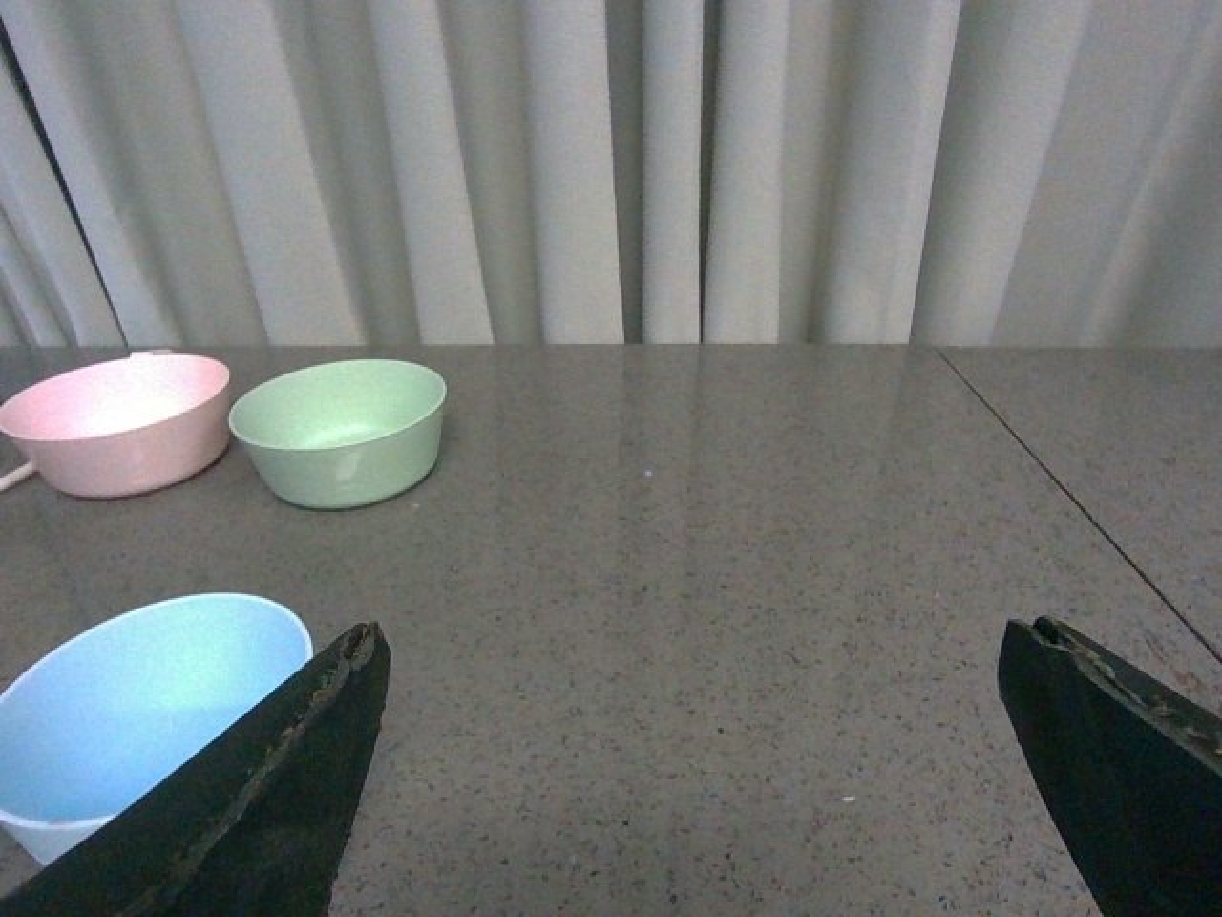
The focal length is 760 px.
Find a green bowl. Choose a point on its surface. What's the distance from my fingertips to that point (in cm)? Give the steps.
Where the fingertips would meet: at (671, 638), depth ≈ 10.0 cm
Green bowl: at (325, 411), depth ≈ 47.9 cm
Ahead = object depth − fingertip depth = 47.9 − 10.0 = 37.9 cm
Right of the fingertips ≈ -18.9 cm
Down from the fingertips ≈ -5.8 cm
Distance = √(ahead² + right² + down²) = √(37.9² + (-18.9)² + (-5.8)²) = 42.7 cm
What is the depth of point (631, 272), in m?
0.624
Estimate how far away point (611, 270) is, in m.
0.606
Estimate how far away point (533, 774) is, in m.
0.265
